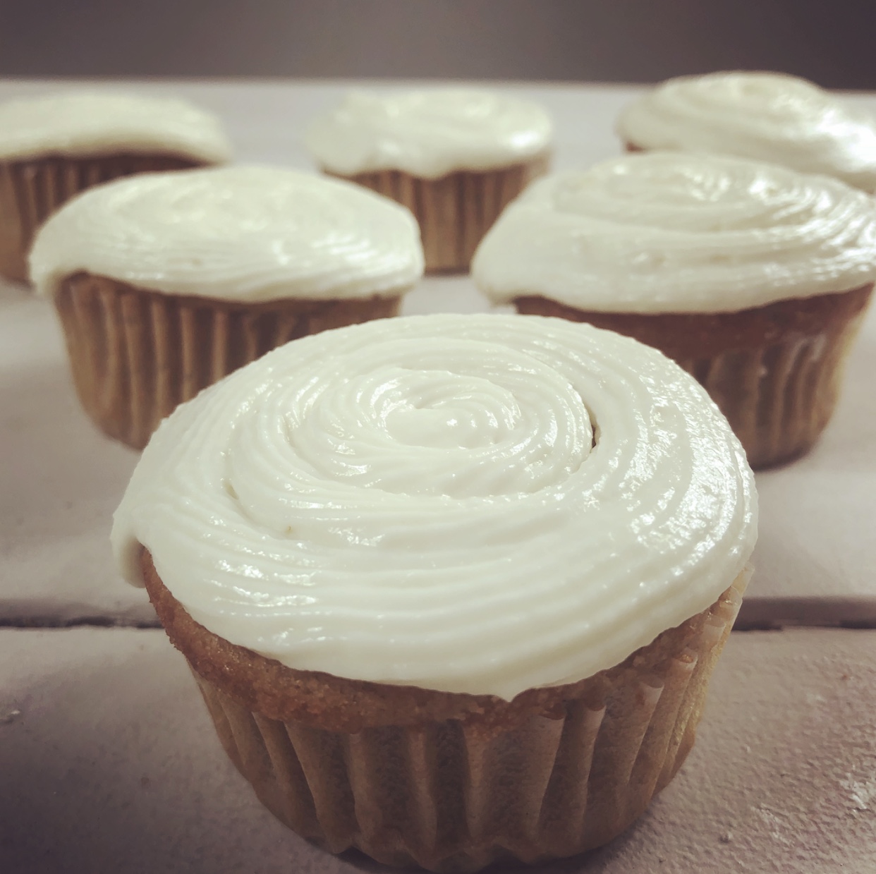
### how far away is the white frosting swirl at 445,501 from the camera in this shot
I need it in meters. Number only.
0.166

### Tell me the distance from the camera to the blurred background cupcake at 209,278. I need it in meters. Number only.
0.224

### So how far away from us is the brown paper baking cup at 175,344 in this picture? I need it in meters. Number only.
0.235

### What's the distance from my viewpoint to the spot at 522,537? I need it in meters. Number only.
0.162

